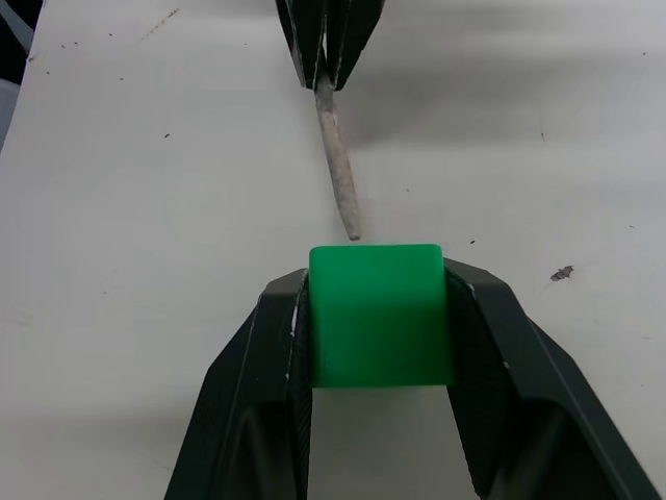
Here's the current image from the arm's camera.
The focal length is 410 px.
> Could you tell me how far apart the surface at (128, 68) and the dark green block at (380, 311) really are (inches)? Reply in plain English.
About 4.8 inches, straight-line.
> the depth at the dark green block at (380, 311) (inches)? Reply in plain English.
Around 3.1 inches.
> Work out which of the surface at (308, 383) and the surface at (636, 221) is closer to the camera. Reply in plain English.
The surface at (308, 383), I think.
